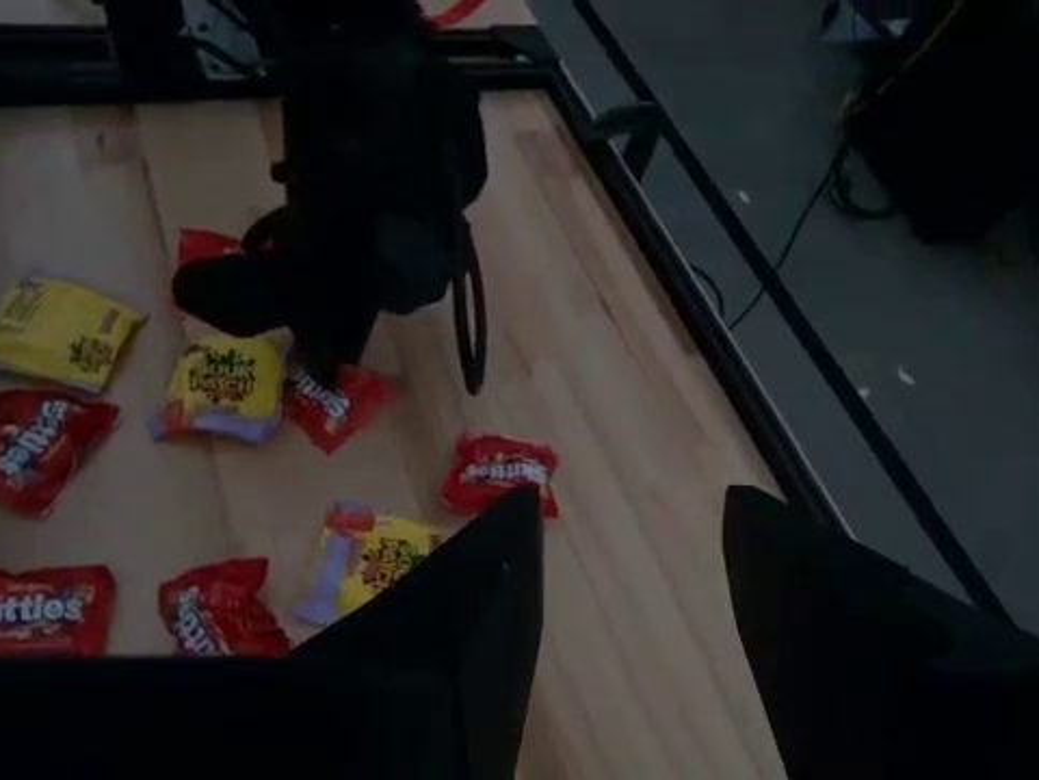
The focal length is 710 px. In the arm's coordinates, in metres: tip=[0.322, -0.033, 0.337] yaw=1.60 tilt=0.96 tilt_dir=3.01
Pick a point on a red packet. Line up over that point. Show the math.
Red packet: at (14, 614)
Where the gripper would land: (447, 760)
Gap right in the picture ≈ -0.233 m
Gap up in the picture ≈ 0.058 m
Picture right, in the arm's axes = (cos(yaw), sin(yaw)) = (cos(1.60), sin(1.60)) = (-0.029, 1.000)
Picture up, in the arm's axes = (-sin(yaw), cos(yaw)) = (-1.000, -0.029)
Move = gap right * picture right + gap up * picture up = -0.233 * (-0.029, 1.000) + 0.058 * (-1.000, -0.029) = (-0.051, -0.235) m
Goal = tip + move = (0.322, -0.033) + (-0.051, -0.235) = (0.271, -0.268) m
Distance to move = sqrt((-0.051)^2 + (-0.235)^2) = 0.240 m
Lined up to begin with (within 0.02 m)? 0.240 >= 0.02, so no
